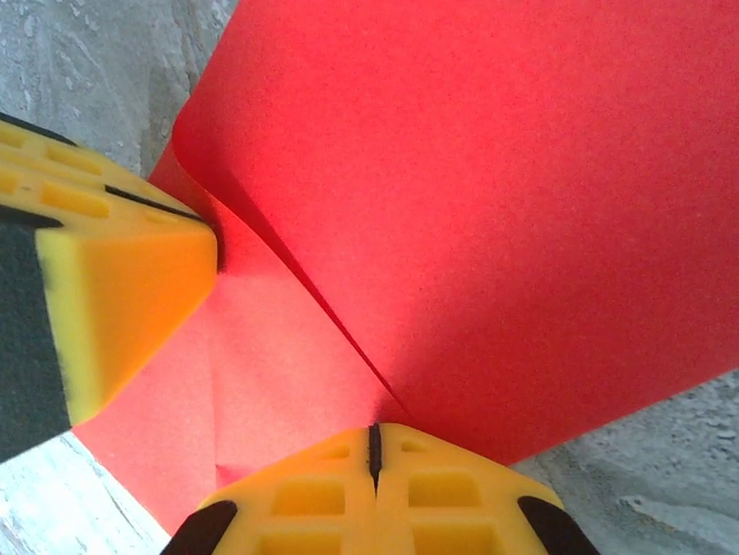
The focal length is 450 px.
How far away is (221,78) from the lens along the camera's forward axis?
8.8 centimetres

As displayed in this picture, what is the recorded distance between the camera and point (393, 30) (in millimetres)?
69

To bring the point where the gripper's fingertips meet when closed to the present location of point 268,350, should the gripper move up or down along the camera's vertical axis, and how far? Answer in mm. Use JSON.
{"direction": "up", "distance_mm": 19}

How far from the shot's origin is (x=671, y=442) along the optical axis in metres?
0.066

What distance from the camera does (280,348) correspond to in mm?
101

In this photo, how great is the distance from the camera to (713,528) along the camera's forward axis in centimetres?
6.7

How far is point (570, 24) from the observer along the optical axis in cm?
5.8

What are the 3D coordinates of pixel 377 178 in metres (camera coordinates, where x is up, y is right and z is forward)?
(0.017, 0.001, 0.078)

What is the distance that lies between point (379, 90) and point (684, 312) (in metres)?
0.056

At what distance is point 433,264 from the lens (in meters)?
0.077

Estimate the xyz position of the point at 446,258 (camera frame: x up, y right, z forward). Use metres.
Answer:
(0.003, 0.013, 0.076)

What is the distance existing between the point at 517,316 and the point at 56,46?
0.125m

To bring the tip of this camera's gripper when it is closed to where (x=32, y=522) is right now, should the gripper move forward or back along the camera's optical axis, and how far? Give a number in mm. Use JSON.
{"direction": "forward", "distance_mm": 134}

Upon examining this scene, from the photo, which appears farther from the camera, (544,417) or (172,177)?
(172,177)

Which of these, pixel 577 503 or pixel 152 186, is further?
pixel 152 186

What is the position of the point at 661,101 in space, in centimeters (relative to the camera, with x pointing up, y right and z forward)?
(2.2, 3.6, 5.6)

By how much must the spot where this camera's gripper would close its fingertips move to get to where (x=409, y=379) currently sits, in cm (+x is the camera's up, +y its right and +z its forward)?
(1.6, 0.6, -0.7)

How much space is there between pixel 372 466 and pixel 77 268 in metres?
0.054

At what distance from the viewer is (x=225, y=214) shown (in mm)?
98

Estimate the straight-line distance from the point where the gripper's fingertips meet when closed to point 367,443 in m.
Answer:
0.013

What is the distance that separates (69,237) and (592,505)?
0.303 feet

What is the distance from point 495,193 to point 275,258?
4.7 cm

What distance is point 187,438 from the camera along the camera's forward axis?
13.2 cm

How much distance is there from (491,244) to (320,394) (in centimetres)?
5.1

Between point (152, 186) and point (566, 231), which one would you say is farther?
point (152, 186)
